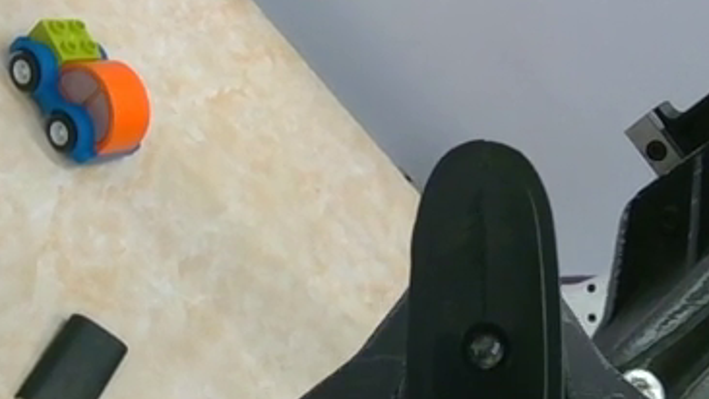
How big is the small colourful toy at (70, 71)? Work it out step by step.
True size ≈ 10.2 cm
Endpoints: (40, 21), (122, 155)
Size in the image = sqrt((122 - 40)^2 + (155 - 21)^2) = 157 px
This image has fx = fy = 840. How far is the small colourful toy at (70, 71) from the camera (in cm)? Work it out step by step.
Distance from the camera = focal length * true size / size in the image = 840 * 10.2 / 157 = 54.6 cm
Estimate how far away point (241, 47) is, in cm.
77.8
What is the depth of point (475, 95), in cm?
90.9
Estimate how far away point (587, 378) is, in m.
0.11
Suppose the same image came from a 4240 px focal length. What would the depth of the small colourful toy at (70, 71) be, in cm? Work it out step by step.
Distance from the camera = focal length * true size / size in the image = 4240 * 10.2 / 157 = 275.5 cm
